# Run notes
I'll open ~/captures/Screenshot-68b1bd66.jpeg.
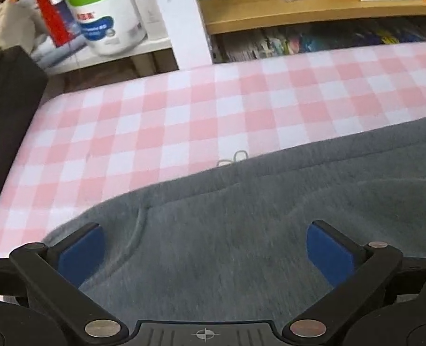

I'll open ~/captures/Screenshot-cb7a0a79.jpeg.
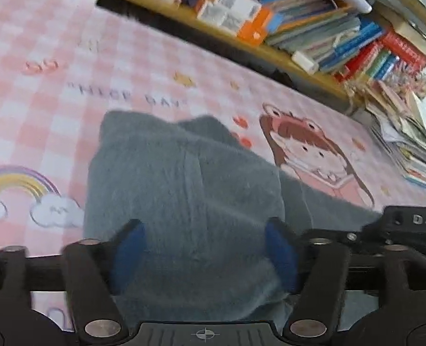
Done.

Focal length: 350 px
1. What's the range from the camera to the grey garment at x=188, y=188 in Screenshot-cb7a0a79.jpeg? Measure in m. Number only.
0.221
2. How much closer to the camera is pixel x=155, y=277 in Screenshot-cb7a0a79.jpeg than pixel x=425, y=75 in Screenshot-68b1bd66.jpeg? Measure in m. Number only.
0.130
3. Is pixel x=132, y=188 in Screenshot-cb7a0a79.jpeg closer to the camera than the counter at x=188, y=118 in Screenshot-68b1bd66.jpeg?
Yes.
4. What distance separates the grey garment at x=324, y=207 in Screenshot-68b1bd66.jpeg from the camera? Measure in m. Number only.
0.228
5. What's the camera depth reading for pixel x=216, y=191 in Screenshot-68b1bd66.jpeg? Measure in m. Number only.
0.261
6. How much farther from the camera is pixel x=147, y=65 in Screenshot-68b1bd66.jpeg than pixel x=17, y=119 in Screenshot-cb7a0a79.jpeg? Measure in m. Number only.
0.167
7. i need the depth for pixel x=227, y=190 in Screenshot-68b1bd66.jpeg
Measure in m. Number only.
0.261
